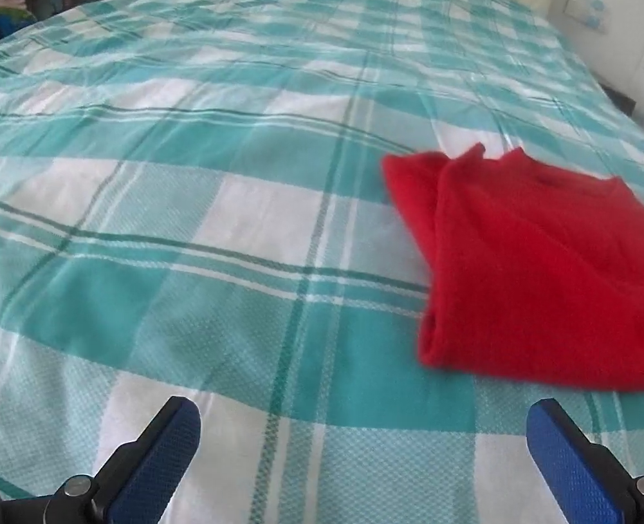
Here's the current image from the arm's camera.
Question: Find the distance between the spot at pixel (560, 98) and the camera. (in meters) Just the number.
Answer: 0.632

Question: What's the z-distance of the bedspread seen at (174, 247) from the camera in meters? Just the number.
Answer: 0.238

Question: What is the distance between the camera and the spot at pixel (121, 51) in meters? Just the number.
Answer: 0.532

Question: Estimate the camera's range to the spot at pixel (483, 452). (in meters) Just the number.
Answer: 0.161

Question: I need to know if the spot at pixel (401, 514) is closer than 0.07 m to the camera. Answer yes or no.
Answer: No.

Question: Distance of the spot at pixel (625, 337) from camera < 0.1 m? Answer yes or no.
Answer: No.

